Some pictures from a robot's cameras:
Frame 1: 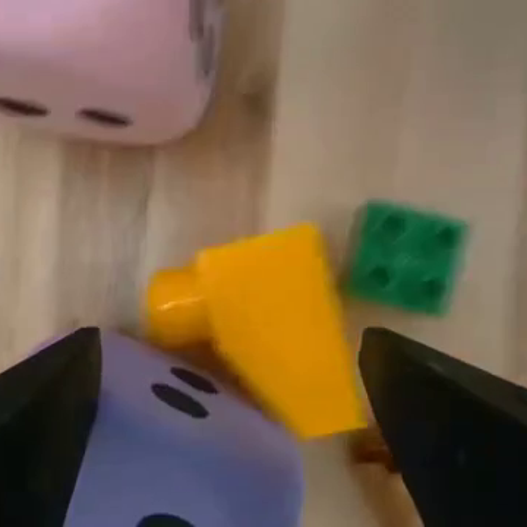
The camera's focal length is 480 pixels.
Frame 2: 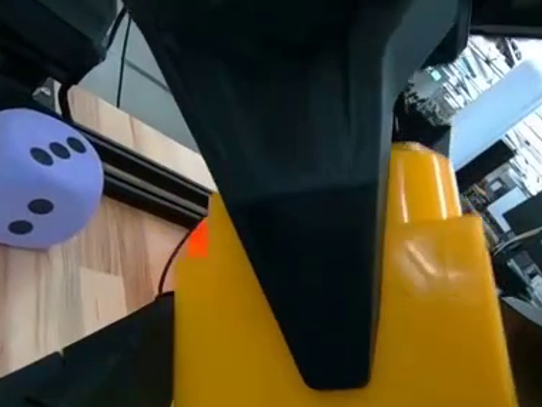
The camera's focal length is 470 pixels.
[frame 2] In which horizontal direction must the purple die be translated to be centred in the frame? right
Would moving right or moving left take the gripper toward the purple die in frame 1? left
